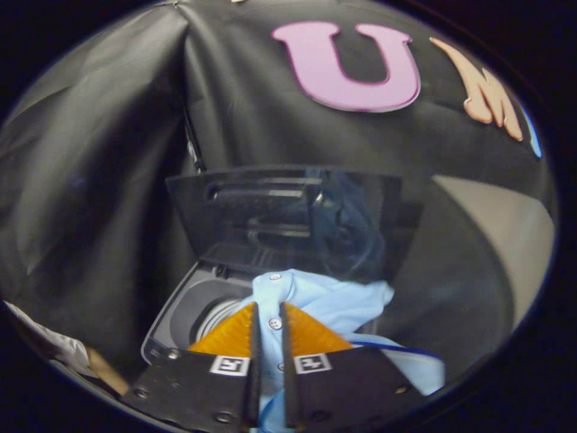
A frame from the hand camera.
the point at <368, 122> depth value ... 13.5 inches.
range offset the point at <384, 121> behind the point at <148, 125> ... 2.0 inches.
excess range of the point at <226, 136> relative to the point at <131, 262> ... 4.0 inches.
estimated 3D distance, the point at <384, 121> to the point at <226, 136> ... 13.8 inches.
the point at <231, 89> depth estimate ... 13.3 inches.
